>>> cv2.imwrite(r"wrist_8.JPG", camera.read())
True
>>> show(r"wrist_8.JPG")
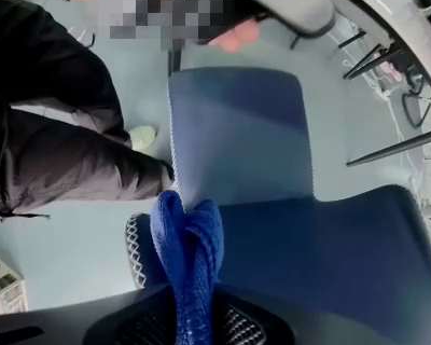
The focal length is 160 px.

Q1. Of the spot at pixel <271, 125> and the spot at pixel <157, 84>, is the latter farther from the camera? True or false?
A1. true

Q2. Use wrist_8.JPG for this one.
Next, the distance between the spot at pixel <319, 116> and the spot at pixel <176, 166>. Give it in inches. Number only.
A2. 38

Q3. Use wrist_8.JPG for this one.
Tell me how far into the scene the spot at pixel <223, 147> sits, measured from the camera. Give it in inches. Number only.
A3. 16

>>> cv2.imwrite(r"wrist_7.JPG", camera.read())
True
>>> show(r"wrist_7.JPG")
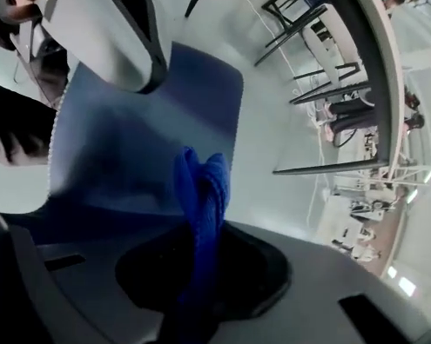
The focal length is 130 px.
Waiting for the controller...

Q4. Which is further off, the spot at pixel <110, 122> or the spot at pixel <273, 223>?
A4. spot at pixel <273, 223>

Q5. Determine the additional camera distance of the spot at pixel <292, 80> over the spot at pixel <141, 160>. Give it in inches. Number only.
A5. 30

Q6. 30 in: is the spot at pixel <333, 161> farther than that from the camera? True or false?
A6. true

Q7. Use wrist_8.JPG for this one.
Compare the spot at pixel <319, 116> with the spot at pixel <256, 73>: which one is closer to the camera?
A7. spot at pixel <256, 73>

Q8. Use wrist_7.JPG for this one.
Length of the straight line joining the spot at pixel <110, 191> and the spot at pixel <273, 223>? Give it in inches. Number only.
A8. 47

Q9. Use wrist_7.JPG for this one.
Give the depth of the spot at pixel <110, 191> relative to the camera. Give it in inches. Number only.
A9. 8

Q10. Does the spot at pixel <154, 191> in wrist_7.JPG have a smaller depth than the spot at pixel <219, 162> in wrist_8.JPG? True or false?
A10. true

